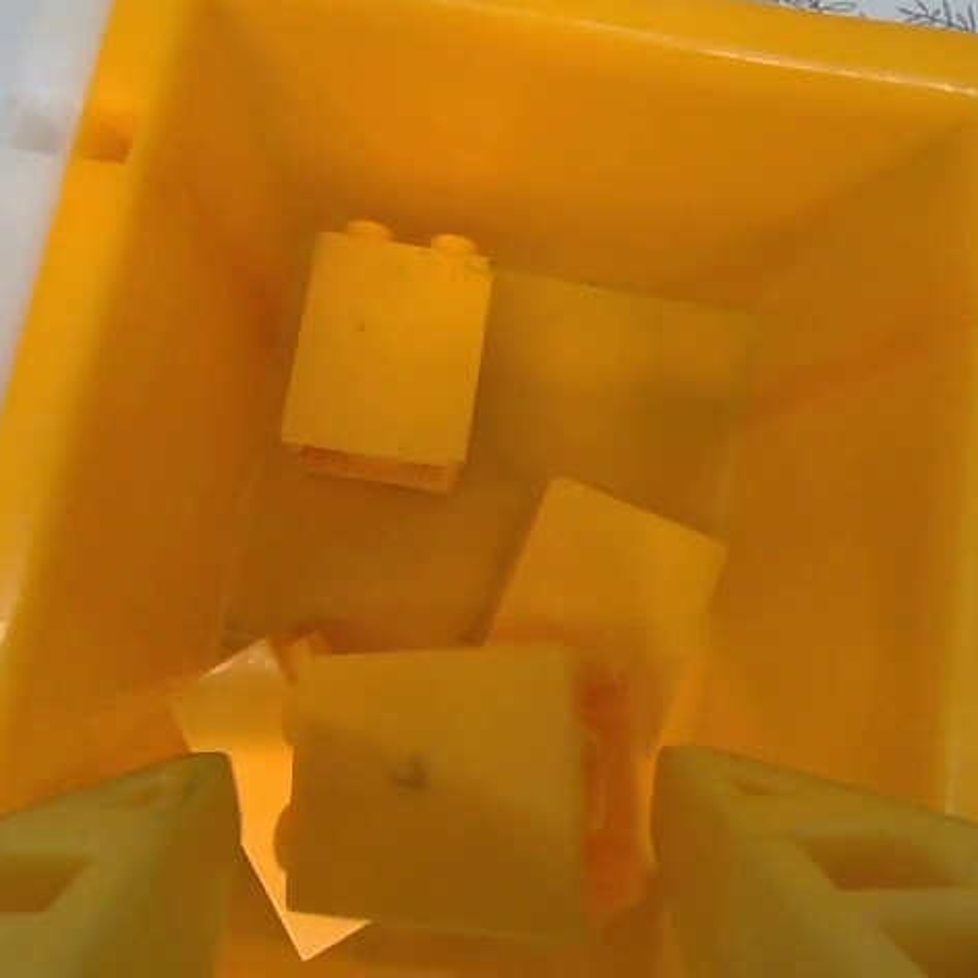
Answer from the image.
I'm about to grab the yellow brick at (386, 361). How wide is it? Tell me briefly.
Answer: Approximately 3.1 cm.
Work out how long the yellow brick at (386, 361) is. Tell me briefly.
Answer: Estimated 4.7 cm.
